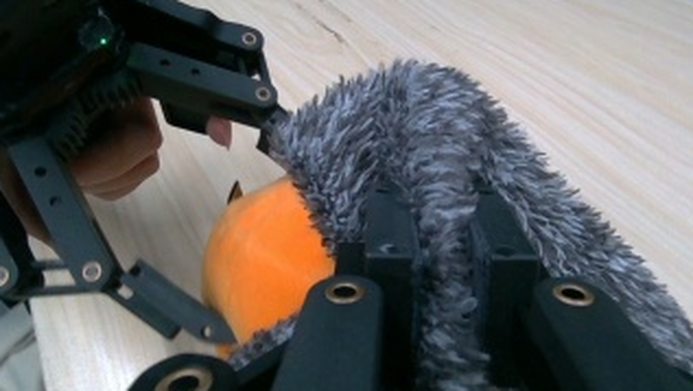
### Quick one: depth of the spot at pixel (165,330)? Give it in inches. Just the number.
5.6

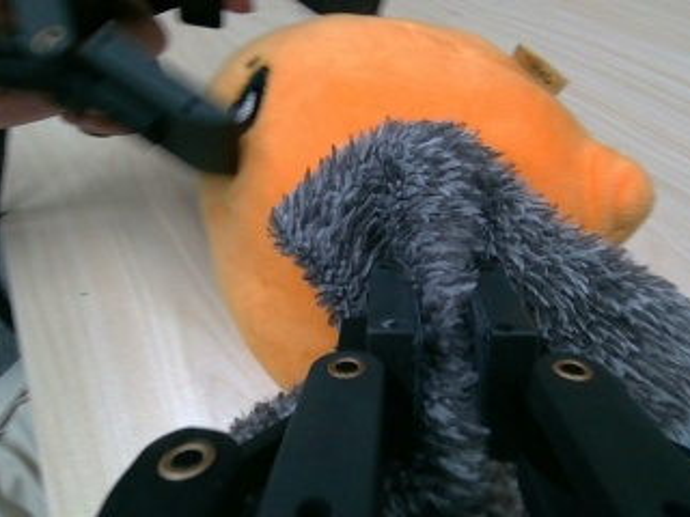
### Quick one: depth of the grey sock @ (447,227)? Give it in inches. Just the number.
3.7

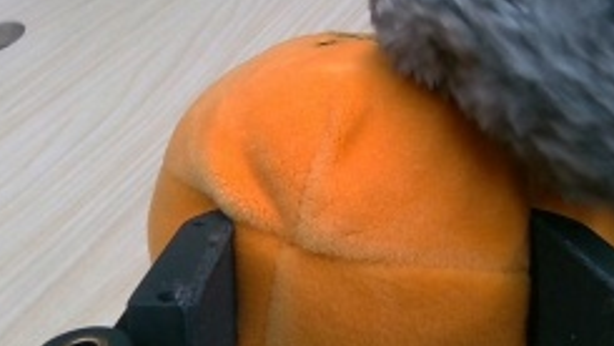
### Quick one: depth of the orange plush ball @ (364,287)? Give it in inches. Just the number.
3.2

